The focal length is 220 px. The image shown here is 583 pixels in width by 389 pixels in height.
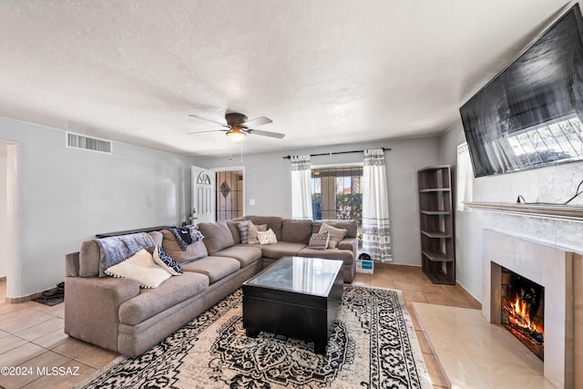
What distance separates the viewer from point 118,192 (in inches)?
164

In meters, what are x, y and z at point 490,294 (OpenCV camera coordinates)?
(1.98, 0.99, 2.21)

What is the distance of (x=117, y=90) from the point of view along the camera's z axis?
2172mm

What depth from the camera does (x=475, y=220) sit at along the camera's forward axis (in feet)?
9.35

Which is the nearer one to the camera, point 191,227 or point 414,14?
point 414,14

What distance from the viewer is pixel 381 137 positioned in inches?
160

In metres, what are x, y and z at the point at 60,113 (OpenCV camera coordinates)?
(-2.84, -1.00, 2.74)

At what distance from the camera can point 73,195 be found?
3514 millimetres

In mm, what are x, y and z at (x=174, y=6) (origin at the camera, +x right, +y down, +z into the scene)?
(-648, -1039, 1235)

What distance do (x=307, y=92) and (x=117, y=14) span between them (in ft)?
5.03

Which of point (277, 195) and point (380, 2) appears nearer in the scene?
point (380, 2)

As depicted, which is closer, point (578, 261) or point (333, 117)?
point (578, 261)

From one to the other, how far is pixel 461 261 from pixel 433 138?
2.13 m

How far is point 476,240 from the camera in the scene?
2.81 metres

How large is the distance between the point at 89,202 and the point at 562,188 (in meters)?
5.70

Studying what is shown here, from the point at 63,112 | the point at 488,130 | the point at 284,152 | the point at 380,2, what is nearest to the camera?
the point at 380,2

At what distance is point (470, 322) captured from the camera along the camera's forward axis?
2.19 m

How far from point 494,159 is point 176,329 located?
3452 mm

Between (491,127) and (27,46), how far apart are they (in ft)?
12.0

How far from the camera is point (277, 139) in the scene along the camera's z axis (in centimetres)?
415

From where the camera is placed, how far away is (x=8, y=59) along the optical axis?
1.66m

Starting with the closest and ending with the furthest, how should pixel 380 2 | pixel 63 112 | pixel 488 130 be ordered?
pixel 380 2, pixel 488 130, pixel 63 112

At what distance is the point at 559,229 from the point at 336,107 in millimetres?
2178
